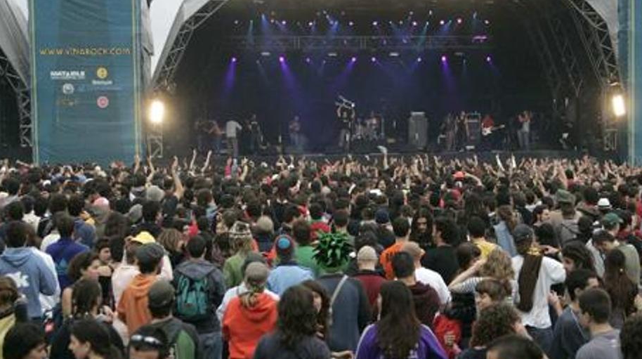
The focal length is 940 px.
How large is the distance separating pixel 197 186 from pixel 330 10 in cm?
2023

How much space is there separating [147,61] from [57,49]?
10.3 feet

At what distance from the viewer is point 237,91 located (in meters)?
33.5

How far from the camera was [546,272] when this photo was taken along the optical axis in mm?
6453

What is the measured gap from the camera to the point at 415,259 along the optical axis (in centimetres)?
651

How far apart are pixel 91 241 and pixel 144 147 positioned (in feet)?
56.2

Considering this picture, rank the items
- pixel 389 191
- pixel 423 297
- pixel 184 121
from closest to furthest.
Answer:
pixel 423 297, pixel 389 191, pixel 184 121

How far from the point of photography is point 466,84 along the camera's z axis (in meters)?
34.0

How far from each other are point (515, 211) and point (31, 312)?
4819 millimetres

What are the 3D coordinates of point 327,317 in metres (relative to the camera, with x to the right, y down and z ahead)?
(0.04, 0.84, 5.71)

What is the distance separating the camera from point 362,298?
597 cm

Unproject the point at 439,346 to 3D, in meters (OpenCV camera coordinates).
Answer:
(0.65, 0.92, 5.17)

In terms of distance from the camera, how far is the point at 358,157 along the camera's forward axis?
2874 centimetres

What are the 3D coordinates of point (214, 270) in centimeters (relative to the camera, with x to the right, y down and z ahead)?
(-72, 62, 648)

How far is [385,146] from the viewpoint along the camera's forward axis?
32.0 metres

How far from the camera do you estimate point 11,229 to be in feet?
22.6

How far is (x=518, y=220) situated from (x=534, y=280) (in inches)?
94.6

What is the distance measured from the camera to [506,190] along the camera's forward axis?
10269 millimetres

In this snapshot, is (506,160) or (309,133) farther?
(309,133)

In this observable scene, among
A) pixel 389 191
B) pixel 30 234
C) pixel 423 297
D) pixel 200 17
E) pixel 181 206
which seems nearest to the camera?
pixel 423 297

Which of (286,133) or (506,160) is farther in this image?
(286,133)

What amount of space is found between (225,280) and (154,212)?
1.87 m

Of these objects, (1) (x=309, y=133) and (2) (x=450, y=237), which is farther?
(1) (x=309, y=133)
